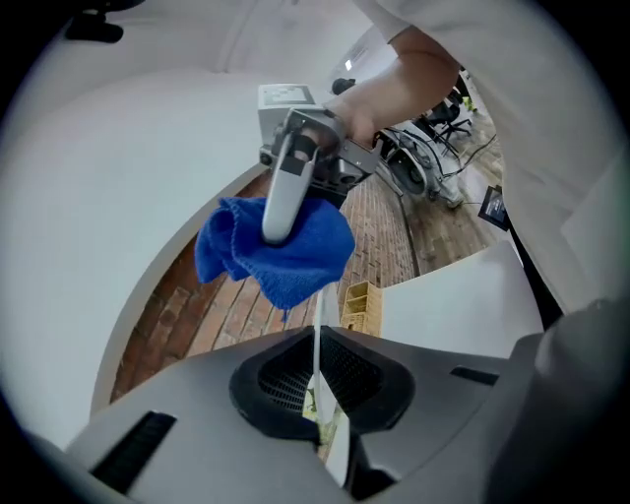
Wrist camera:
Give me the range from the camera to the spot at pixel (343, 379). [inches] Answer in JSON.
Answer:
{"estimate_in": 3.0}
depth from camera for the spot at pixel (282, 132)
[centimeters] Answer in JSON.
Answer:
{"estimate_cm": 12.6}
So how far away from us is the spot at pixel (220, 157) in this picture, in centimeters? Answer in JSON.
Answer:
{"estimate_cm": 40.8}
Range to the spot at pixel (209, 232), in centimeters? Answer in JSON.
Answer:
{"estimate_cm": 10.0}
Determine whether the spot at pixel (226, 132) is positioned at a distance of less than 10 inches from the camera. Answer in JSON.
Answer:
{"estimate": false}
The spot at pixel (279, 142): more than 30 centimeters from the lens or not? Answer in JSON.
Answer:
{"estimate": false}
